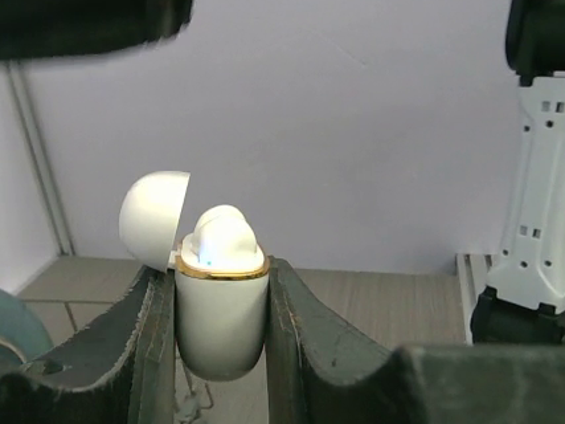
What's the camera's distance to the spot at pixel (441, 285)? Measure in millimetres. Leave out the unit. 767
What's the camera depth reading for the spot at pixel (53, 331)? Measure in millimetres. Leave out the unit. 735
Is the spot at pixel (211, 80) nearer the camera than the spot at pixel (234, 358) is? No
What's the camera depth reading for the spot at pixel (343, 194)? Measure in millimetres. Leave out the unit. 824
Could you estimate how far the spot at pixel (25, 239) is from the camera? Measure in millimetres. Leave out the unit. 908
